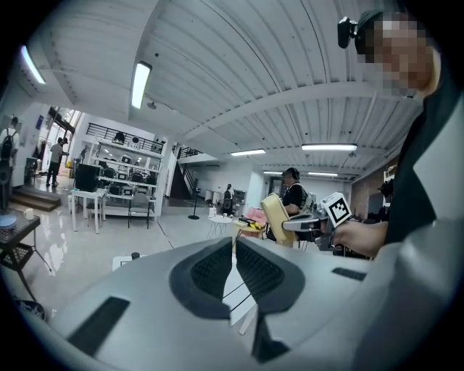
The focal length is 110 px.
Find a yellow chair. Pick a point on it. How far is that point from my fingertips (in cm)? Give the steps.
Where the fingertips would meet: pixel (239, 234), depth ≈ 11.0 cm
Yellow chair: pixel (274, 215), depth ≈ 31.7 cm
Ahead = object depth - fingertip depth = 31.7 - 11.0 = 20.7 cm
Right of the fingertips ≈ 12.1 cm
Down from the fingertips ≈ 4.4 cm
Distance = sqrt(ahead^2 + right^2 + down^2) = sqrt(20.7^2 + 12.1^2 + 4.4^2) = 24.4 cm
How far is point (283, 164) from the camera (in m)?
4.921
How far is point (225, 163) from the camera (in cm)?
534.9
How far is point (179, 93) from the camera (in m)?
1.593
